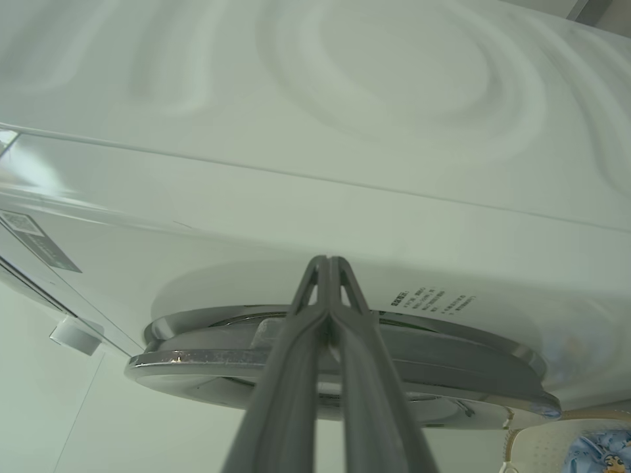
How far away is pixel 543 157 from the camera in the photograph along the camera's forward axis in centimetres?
24.2

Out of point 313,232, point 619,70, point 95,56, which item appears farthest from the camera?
point 619,70

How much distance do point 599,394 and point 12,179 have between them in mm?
534

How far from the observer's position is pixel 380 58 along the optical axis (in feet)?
0.880

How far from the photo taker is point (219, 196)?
17.4cm

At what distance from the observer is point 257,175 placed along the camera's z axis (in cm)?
18.5

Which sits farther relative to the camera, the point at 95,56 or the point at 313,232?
the point at 95,56

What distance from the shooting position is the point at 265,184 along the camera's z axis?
18.3 cm

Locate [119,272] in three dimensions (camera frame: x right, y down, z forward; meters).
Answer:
(-0.127, 0.024, 0.209)

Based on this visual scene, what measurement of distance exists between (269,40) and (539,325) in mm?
288

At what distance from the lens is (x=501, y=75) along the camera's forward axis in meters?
0.292

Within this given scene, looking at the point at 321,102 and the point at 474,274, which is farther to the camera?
the point at 321,102

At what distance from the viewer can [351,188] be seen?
19.2cm

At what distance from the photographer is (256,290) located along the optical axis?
8.13 inches

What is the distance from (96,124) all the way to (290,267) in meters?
0.139

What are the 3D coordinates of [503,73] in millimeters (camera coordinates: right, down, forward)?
(174, -151, 295)

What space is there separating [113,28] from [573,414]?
0.610 meters

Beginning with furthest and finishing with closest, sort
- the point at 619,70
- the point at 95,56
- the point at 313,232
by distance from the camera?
the point at 619,70 → the point at 95,56 → the point at 313,232

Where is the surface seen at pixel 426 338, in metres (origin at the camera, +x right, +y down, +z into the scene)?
(0.070, 0.064, 0.204)

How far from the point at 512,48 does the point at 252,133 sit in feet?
0.987

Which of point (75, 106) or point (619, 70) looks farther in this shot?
point (619, 70)

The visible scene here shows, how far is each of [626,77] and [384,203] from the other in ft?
1.254

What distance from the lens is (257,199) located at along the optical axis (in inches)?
6.99
